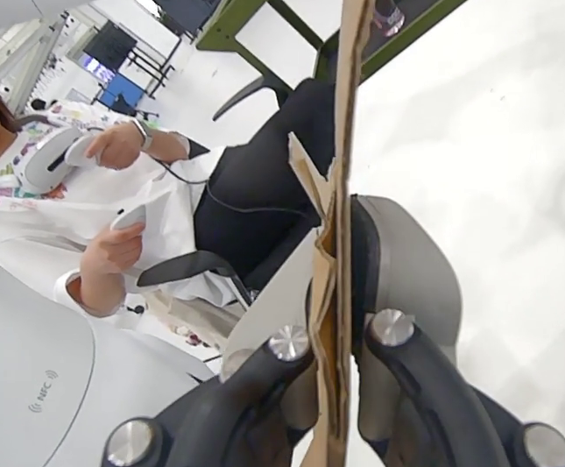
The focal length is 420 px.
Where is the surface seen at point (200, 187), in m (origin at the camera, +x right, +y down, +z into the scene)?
(-0.166, -0.099, 0.905)

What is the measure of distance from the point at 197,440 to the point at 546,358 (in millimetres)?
259

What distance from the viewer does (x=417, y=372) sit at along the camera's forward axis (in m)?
0.073

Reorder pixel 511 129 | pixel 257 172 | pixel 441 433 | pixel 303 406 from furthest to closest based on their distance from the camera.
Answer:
pixel 257 172, pixel 511 129, pixel 303 406, pixel 441 433

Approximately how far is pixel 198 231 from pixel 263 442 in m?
0.825

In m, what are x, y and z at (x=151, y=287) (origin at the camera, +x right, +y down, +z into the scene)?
(-0.259, 0.105, 0.908)

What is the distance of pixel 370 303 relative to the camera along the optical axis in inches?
3.61

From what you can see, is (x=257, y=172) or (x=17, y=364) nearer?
(x=17, y=364)

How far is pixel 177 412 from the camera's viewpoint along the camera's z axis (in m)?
0.082

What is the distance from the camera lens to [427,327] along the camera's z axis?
0.294 ft

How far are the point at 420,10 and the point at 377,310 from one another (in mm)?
1044

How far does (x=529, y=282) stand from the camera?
27.8 centimetres

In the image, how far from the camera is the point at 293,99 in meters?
0.728

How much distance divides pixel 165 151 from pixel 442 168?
713 millimetres

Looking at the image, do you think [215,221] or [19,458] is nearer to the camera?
[19,458]

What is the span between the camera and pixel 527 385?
0.249 meters

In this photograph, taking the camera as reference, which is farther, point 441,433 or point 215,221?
point 215,221

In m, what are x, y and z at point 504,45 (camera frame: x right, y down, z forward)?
(0.234, -0.203, 0.404)

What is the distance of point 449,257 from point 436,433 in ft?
1.027

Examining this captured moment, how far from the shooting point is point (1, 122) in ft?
2.953

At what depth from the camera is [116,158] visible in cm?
88.8

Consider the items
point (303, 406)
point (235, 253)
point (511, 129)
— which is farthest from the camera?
point (235, 253)

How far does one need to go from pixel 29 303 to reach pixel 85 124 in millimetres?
617
